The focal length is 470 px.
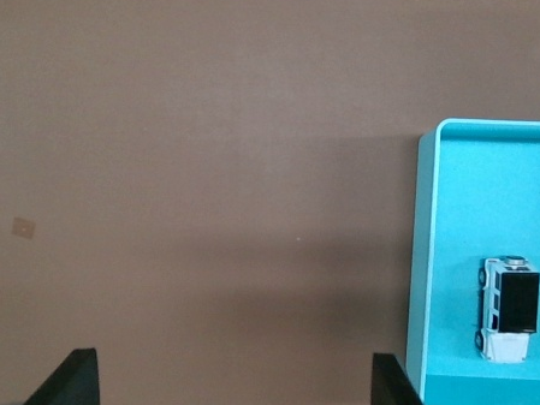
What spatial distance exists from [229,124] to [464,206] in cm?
30.2

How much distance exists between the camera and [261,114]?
0.563 m

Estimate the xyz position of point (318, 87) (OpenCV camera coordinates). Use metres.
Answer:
(0.058, -0.139, 0.556)

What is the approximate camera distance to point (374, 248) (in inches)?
22.52

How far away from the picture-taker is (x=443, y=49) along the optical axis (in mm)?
543

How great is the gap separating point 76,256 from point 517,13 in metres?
0.612

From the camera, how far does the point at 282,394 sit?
597 mm

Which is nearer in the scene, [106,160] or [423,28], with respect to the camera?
[423,28]

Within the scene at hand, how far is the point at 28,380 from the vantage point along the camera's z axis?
2.018 ft

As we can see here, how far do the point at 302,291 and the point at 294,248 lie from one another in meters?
0.056

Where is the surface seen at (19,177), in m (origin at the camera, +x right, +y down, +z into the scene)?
(-0.318, -0.032, 0.588)

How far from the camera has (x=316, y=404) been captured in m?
0.596

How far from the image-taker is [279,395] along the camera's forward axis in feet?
1.961

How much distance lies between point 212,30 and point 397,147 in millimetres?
263

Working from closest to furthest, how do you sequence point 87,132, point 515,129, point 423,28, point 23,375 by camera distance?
point 515,129 → point 423,28 → point 87,132 → point 23,375

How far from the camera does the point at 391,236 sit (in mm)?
570

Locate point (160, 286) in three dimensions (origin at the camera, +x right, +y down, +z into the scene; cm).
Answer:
(-13.9, 10.7, 59.2)

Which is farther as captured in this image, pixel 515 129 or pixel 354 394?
pixel 354 394

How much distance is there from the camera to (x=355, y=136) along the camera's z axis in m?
0.559

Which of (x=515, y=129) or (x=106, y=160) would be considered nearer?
(x=515, y=129)

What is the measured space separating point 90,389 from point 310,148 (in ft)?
1.475

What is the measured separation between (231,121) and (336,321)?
27.9cm

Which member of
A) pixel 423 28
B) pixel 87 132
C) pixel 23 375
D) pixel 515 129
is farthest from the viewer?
pixel 23 375
